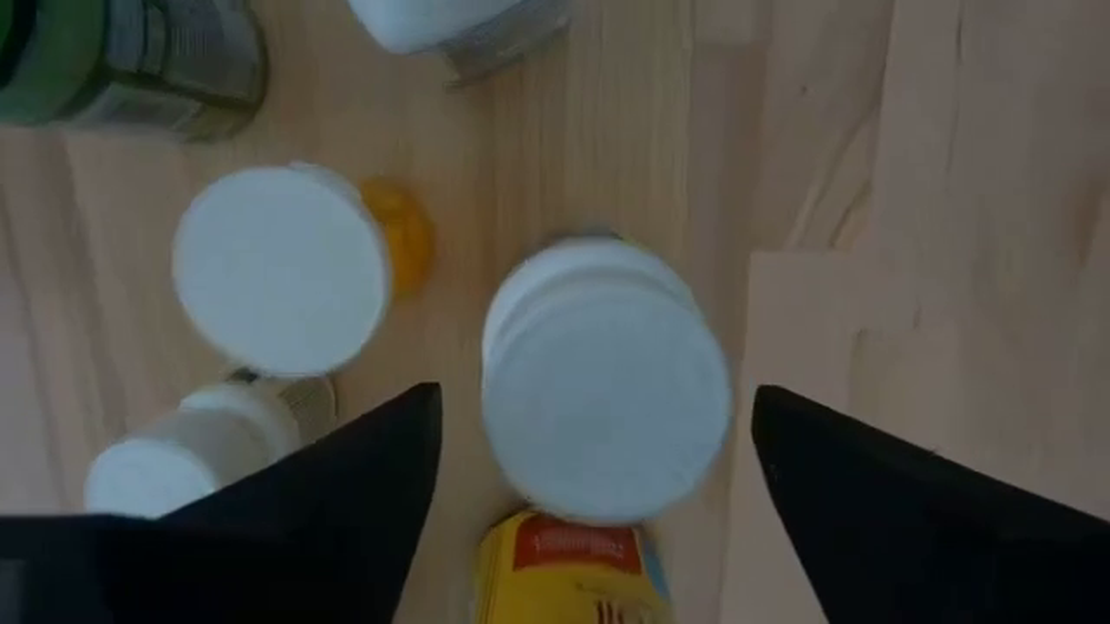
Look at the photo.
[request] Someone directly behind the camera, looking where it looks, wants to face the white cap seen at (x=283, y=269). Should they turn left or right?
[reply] left
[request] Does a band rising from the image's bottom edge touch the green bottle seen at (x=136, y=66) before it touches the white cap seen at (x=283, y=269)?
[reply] no
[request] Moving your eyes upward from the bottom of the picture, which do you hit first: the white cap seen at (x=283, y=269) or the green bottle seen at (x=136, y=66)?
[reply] the white cap
